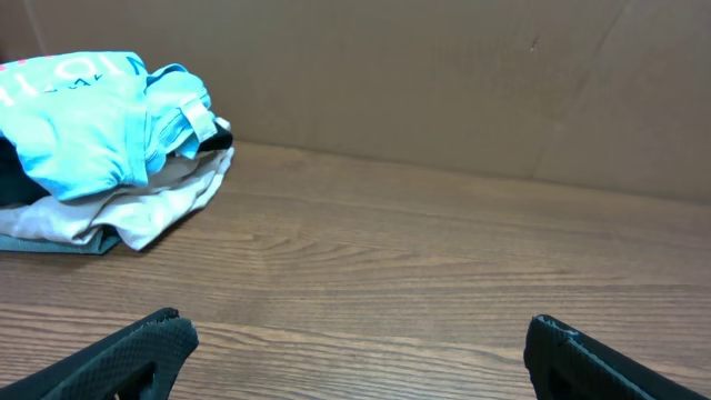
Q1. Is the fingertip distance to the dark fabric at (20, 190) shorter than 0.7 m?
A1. Yep

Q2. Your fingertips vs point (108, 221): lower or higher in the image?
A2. Lower

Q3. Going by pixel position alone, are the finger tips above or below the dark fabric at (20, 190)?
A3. Below

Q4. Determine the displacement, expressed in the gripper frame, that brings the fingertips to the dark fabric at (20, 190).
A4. Left: 0.271 m, then down: 0.047 m, then forward: 0.191 m

